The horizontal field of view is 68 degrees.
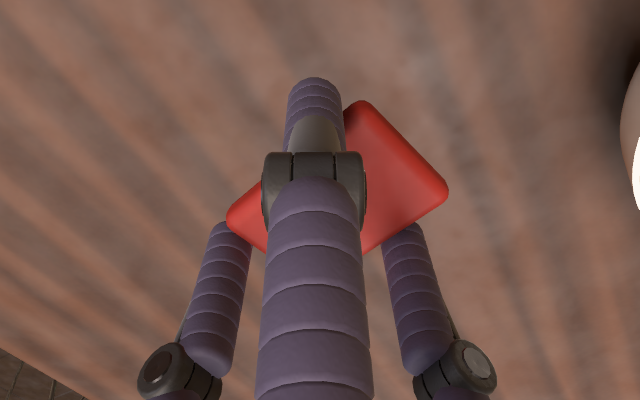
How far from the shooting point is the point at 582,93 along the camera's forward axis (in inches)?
9.11

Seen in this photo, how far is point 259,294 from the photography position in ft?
1.052

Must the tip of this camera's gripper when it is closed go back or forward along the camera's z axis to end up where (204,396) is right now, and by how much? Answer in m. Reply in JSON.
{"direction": "back", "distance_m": 0.021}

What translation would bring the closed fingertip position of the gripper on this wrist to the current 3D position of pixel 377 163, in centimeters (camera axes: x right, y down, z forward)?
(1.6, -1.5, -0.9)

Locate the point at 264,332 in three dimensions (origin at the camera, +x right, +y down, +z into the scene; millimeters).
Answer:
(-7, 16, 56)

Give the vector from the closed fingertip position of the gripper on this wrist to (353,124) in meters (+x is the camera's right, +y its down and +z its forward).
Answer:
(0.009, -0.024, -0.016)

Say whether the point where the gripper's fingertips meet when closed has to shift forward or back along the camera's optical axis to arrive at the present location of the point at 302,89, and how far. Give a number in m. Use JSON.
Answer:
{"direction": "back", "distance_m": 0.020}

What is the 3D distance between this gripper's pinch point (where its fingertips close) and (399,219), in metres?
0.024

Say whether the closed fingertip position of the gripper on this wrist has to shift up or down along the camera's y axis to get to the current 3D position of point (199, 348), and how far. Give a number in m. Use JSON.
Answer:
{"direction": "down", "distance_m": 0.029}

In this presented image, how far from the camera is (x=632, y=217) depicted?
0.281 meters

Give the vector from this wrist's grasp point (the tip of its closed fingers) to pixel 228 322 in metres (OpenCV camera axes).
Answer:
(-0.022, 0.025, -0.014)

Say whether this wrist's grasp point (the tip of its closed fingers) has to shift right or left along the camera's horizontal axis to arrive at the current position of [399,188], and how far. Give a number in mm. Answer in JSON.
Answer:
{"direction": "right", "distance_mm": 23}

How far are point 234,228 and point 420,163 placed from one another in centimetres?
5.6

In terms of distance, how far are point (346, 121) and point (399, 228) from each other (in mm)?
38

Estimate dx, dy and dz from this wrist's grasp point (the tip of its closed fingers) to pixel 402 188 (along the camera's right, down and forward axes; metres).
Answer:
(0.024, -0.009, -0.004)

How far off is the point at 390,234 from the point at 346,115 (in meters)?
0.040

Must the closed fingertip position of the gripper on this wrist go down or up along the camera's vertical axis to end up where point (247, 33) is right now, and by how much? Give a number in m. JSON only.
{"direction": "up", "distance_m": 0.081}

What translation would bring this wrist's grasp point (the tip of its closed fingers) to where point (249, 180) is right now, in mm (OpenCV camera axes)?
(-38, -16, 129)

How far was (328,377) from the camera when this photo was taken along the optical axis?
1.95 inches

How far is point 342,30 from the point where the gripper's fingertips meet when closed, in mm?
114
